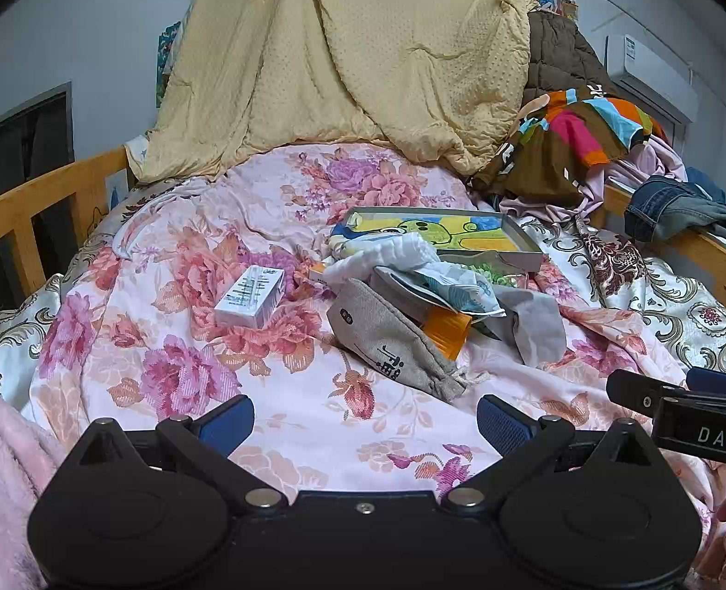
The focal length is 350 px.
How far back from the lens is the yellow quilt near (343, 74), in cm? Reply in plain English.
The picture puts the yellow quilt near (343, 74) at a depth of 91.0 centimetres.
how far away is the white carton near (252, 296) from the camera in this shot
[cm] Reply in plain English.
The range from the camera to the white carton near (252, 296) is 39.2 centimetres.
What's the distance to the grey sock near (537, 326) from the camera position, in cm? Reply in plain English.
The distance from the camera to the grey sock near (537, 326) is 34.2 centimetres.
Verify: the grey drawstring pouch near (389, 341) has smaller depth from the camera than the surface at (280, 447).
nope
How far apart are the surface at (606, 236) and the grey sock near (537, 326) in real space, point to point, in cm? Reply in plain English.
distance from the surface at (606, 236) to the grey sock near (537, 326) is roughly 39.1 centimetres
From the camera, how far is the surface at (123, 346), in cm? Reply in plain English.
The camera sees the surface at (123, 346) at a depth of 26.5 centimetres.
